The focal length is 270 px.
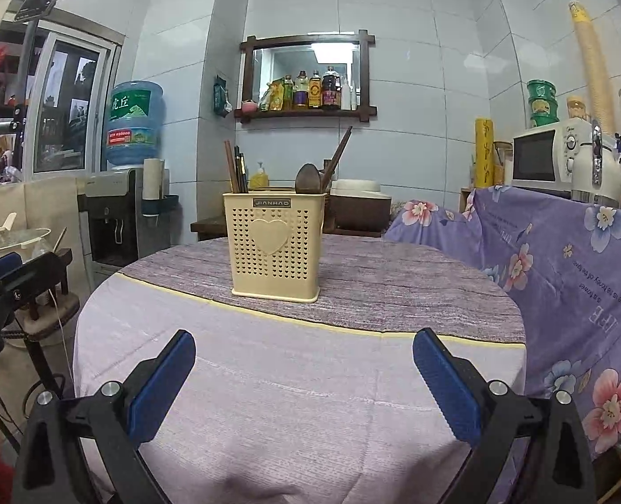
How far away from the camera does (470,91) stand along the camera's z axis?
1154 millimetres

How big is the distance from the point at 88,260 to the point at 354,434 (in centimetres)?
134.7

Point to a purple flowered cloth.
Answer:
(568, 256)

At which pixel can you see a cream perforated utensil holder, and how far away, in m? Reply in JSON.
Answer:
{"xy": [275, 251], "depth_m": 0.376}

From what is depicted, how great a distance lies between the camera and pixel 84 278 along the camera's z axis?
0.949 m

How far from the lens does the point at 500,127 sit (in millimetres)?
1074

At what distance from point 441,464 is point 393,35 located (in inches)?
69.18

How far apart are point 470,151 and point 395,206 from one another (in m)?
0.619

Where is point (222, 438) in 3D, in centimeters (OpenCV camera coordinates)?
(-6.2, 13.3, 15.3)

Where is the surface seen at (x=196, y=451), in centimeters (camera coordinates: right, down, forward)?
(-7.7, 13.7, 13.8)

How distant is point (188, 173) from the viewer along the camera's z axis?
1.110m

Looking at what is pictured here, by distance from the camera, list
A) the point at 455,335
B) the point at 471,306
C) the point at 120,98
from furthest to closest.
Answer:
1. the point at 120,98
2. the point at 471,306
3. the point at 455,335

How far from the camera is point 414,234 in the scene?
0.923m

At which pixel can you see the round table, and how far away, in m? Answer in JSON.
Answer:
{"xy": [303, 389], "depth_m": 0.214}

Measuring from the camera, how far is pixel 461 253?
35.67 inches

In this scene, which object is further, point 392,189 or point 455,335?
point 392,189

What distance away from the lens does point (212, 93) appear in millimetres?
1105

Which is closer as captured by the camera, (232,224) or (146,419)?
(146,419)

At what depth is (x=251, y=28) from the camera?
1.241 m

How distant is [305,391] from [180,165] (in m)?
1.190
